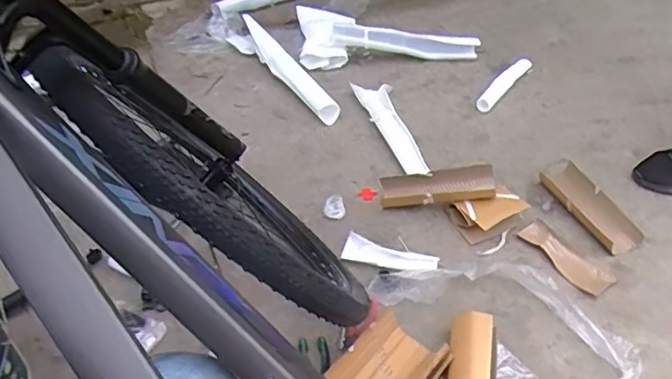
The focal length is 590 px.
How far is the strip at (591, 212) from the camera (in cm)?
136.0
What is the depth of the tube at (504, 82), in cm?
172.2
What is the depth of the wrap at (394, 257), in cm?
126.5
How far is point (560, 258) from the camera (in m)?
1.27
